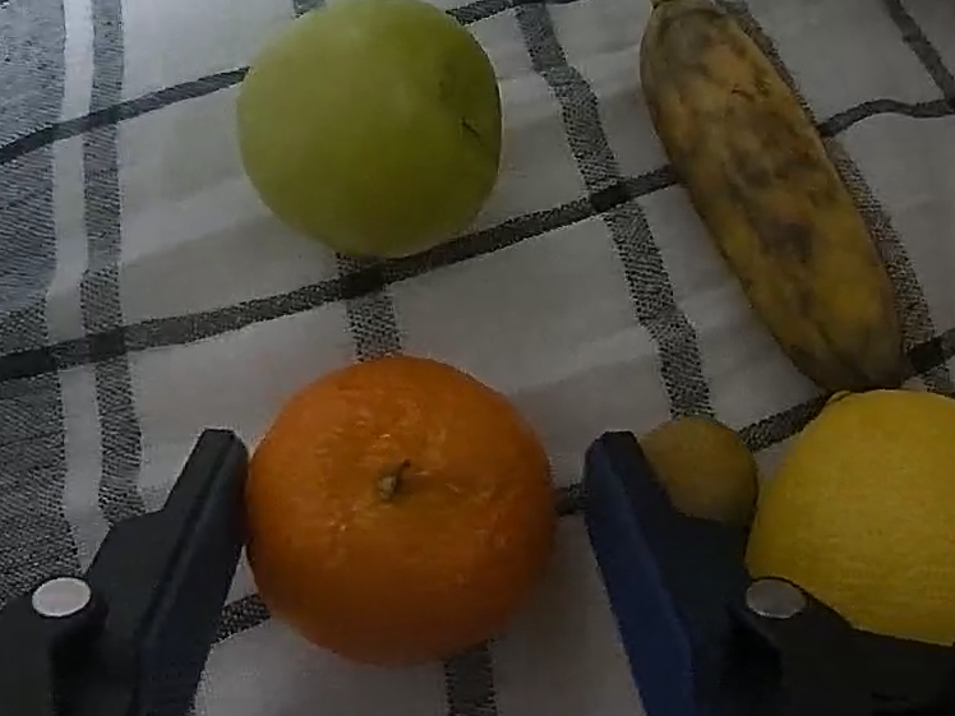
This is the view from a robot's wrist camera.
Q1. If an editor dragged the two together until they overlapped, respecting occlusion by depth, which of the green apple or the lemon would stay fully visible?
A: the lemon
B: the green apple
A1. A

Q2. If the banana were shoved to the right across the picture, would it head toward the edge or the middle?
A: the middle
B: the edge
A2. B

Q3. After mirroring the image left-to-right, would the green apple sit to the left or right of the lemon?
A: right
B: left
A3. A

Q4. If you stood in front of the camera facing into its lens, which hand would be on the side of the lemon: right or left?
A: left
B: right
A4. A

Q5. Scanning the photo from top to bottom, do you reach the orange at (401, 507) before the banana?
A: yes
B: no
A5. B

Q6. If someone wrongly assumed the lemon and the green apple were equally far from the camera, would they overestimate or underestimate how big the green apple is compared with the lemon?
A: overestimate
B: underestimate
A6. B

